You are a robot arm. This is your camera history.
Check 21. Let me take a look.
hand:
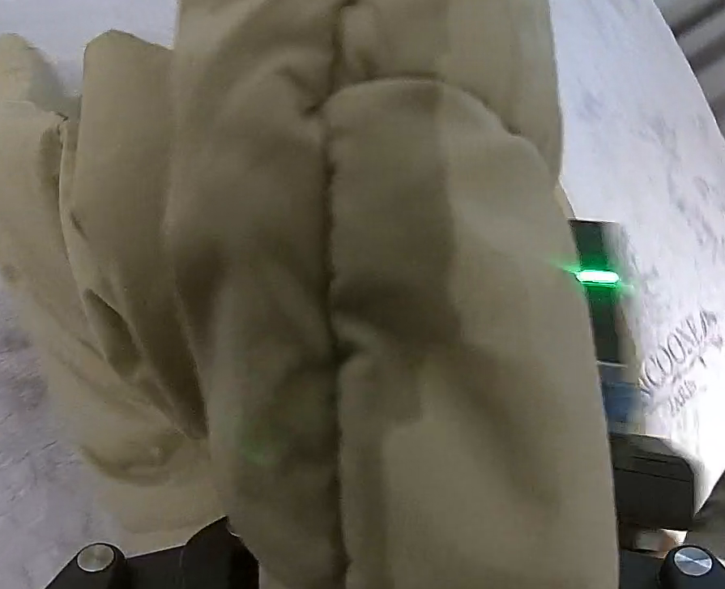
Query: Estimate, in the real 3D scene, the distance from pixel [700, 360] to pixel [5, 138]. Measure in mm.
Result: Estimated: 646 mm.
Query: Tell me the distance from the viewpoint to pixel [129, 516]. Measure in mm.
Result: About 237 mm.
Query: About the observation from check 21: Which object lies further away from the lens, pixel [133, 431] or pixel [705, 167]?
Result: Probably pixel [705, 167].
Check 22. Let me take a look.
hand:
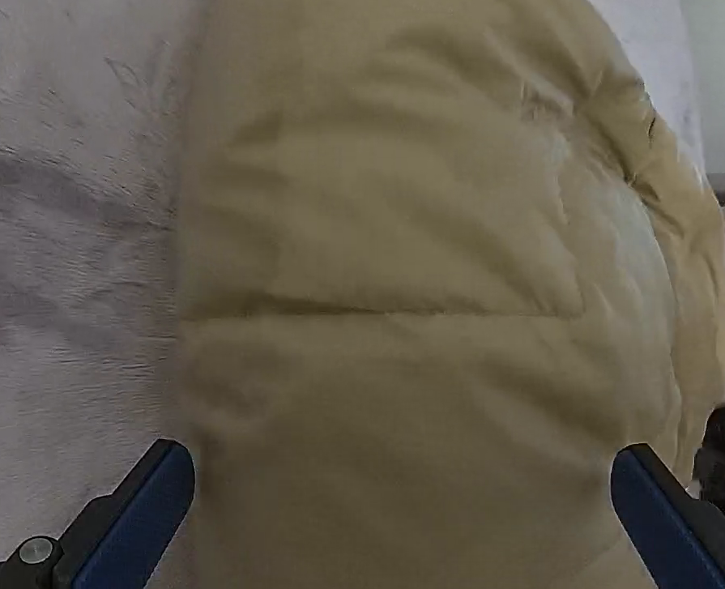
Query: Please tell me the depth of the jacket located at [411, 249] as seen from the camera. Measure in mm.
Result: 104 mm.
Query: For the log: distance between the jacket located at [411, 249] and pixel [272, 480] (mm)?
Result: I get 59 mm.
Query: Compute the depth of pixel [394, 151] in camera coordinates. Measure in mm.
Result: It's about 106 mm away.
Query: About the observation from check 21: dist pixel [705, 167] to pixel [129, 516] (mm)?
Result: Close to 744 mm.
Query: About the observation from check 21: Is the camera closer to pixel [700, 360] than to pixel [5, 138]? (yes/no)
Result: no
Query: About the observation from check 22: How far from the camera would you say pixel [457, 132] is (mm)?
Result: Approximately 109 mm.
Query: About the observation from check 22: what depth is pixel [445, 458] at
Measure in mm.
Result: Around 102 mm.
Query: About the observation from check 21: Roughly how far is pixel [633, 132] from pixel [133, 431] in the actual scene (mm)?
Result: About 572 mm, straight-line.
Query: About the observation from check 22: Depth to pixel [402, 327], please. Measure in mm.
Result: It's roughly 102 mm from the lens.
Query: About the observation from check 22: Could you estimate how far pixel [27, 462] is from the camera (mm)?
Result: The camera is 114 mm from pixel [27, 462].
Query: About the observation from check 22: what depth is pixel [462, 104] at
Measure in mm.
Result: 111 mm.
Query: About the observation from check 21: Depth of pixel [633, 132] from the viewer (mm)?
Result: 501 mm from the camera.
